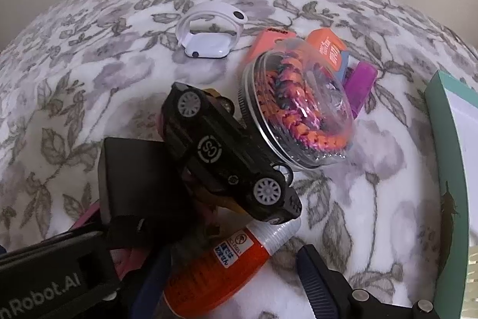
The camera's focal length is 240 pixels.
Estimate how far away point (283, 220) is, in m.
0.091
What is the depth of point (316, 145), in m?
0.098
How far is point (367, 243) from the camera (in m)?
0.118
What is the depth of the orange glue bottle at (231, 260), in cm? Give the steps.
Real span ≈ 2.3 cm
Opposite edges: (217, 241), (248, 281)
Apparent span = √((248 - 217)² + (281 - 241)²) = 51 px
Distance from the camera = focal length · real span / apparent span = 240 · 2.3 / 51 = 10.8 cm
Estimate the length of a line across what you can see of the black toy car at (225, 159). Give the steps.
Real span ≈ 6.8 cm
Opposite edges: (167, 97), (285, 222)
Apparent span = √((285 - 167)² + (222 - 97)²) = 172 px
